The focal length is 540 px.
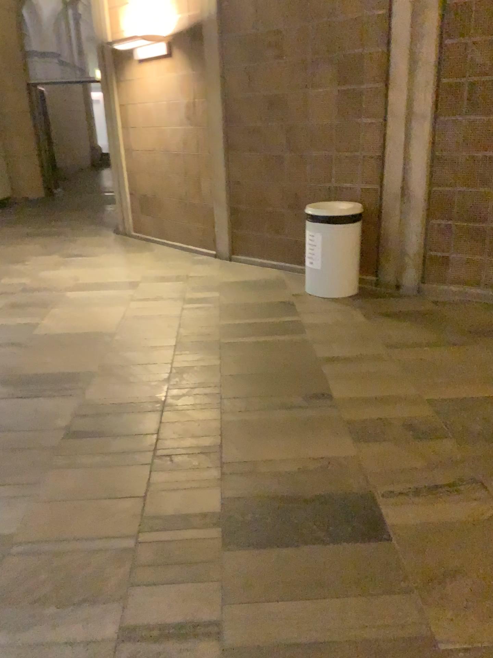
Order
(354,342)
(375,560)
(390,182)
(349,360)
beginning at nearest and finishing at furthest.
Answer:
1. (375,560)
2. (349,360)
3. (354,342)
4. (390,182)

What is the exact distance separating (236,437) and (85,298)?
2551mm

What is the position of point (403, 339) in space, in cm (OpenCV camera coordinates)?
(104, 12, 359)

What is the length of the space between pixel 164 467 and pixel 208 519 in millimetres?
391

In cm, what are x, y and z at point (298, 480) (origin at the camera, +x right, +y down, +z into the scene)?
(22, 65, 224)

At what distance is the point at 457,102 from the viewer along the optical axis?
3924 millimetres

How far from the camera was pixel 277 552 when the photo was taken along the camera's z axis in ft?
6.12

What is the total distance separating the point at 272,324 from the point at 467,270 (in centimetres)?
162

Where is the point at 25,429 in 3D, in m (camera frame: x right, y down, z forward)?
(-1.08, 0.53, 2.69)

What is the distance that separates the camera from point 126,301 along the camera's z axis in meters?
4.53

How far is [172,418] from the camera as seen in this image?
108 inches

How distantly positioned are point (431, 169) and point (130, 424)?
299 cm

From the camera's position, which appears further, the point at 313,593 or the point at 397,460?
the point at 397,460

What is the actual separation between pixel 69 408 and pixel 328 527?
1544 mm

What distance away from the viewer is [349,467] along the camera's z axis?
7.59 feet

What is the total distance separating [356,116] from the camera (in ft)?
14.4

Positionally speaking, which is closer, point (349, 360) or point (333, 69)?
point (349, 360)

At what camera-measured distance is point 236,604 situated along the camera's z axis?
1.67 m

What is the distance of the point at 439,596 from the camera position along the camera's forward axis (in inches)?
66.1

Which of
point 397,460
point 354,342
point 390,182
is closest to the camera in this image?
point 397,460

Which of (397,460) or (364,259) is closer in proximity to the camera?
(397,460)

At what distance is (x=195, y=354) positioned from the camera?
11.4 feet

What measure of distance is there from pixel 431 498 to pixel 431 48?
3.23 metres
